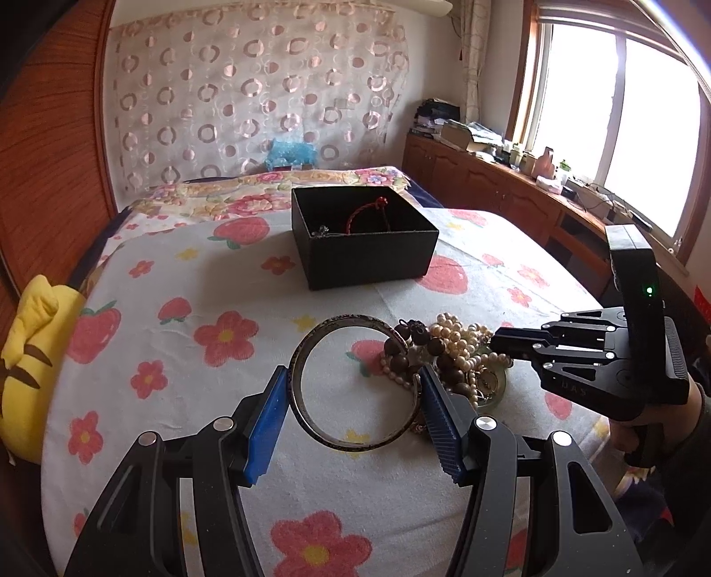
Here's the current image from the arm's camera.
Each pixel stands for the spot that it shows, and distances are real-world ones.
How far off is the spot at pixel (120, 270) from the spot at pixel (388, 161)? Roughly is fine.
Approx. 229 centimetres.
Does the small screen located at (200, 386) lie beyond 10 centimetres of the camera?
No small screen in view.
